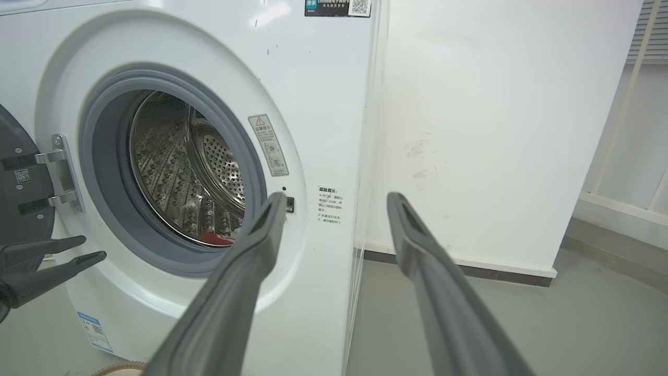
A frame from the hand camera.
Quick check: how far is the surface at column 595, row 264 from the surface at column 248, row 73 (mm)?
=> 1524 mm
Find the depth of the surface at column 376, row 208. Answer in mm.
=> It's roughly 977 mm from the lens.
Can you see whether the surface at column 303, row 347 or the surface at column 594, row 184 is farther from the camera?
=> The surface at column 594, row 184 is further.
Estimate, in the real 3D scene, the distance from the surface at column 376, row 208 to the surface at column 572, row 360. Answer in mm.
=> ~694 mm
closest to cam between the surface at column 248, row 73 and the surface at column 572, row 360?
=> The closer one is the surface at column 248, row 73.
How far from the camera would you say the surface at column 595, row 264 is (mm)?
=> I'd say 1055 mm.
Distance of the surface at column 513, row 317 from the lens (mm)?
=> Close to 786 mm.
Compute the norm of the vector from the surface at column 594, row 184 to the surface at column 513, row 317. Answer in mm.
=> ~905 mm
